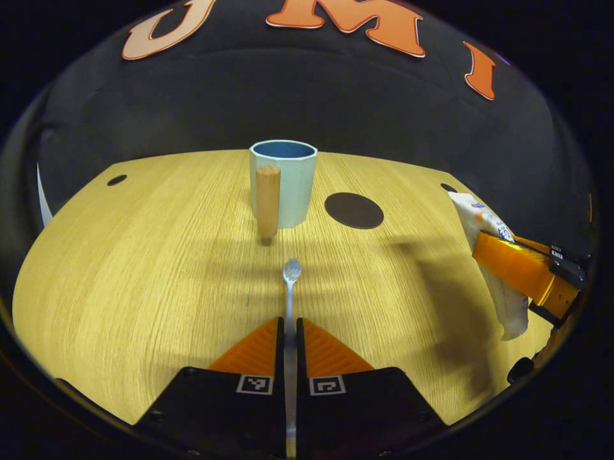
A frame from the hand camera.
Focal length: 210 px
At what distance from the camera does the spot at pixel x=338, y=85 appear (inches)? roughly 14.0 in
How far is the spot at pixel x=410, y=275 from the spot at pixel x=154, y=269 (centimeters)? roughly 29.4 cm
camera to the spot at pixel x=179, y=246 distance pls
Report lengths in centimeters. roughly 20.5 cm
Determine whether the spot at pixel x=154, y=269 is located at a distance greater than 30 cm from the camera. nope
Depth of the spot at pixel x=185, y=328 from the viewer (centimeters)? roughly 13.6 cm
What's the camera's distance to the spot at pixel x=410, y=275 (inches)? roughly 8.6 in
